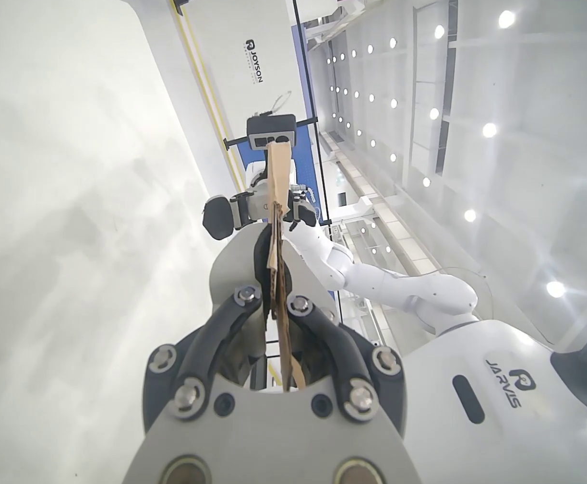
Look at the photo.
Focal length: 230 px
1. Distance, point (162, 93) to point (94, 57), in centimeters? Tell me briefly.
Point (94, 57) lies at a distance from point (162, 93) of about 18.8 cm.
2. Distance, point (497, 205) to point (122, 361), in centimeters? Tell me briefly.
Point (122, 361) lies at a distance from point (497, 205) of about 521.4 cm.
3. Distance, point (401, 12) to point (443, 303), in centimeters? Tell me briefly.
Point (443, 303) lies at a distance from point (401, 12) of about 655.8 cm.
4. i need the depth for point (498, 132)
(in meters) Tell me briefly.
Point (498, 132) has a depth from the camera of 3.589 m.
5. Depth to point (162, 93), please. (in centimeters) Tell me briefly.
In this image, the depth of point (162, 93) is roughly 45.6 cm.
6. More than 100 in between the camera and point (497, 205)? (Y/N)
Y.
